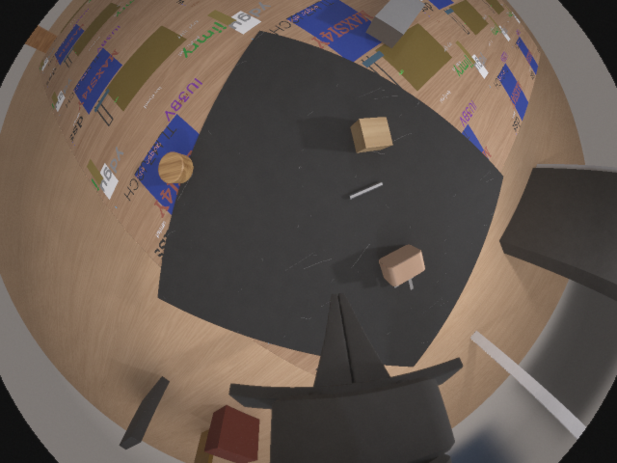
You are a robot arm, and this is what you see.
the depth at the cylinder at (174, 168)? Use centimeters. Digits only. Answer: 17.1
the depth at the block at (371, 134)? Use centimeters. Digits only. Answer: 18.0
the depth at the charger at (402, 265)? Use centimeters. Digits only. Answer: 20.6
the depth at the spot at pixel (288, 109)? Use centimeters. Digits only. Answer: 19.5
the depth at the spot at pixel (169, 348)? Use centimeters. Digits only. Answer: 105.7
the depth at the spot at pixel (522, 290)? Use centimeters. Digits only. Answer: 134.4
